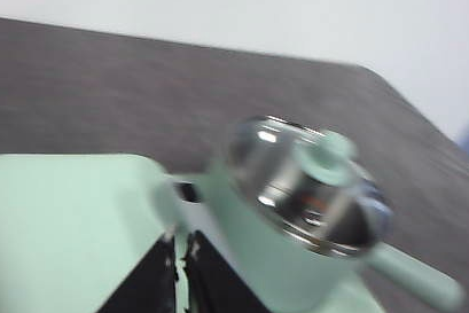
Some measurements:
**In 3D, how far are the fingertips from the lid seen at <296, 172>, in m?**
0.312

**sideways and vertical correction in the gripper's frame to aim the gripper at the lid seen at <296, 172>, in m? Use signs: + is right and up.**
0.092, -0.113

